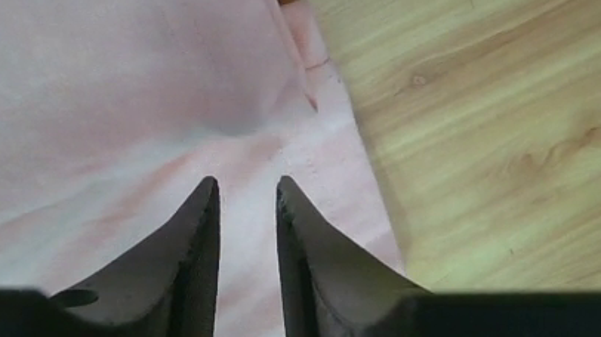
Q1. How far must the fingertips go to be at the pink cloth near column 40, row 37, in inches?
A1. 2.7 inches.

